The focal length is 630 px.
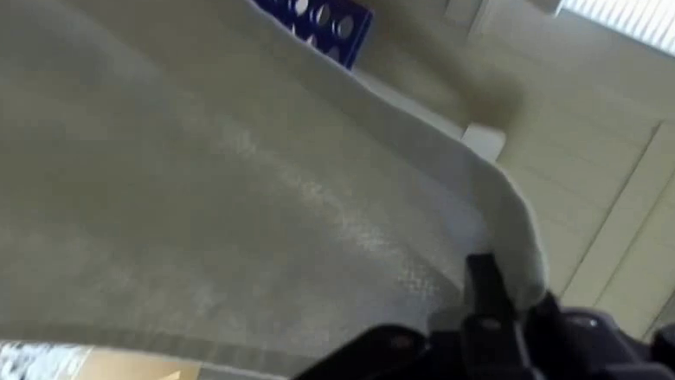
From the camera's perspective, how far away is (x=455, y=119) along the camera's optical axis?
5.780 ft

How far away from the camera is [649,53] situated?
57.92 inches

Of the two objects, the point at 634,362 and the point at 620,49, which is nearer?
the point at 634,362

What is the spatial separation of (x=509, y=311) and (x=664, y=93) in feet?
5.099

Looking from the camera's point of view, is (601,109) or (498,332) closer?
(498,332)

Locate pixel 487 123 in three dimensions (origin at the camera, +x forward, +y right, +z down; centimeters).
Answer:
(171.7, 41.1, -18.2)

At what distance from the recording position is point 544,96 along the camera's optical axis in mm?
1623

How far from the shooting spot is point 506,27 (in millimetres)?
1640

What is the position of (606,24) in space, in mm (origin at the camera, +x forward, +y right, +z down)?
(1507, 650, -400)

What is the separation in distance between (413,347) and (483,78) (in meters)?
1.661

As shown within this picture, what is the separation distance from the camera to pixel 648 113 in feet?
4.915

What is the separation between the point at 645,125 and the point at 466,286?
154.4 centimetres

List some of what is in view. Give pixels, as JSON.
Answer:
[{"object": "towel", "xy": [176, 173]}]

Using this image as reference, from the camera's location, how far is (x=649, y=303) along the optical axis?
5.151 ft

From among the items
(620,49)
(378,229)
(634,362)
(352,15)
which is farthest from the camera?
(620,49)

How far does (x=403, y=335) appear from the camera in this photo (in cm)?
11.8

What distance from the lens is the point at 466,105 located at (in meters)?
1.737

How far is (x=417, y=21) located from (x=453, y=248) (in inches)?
65.93
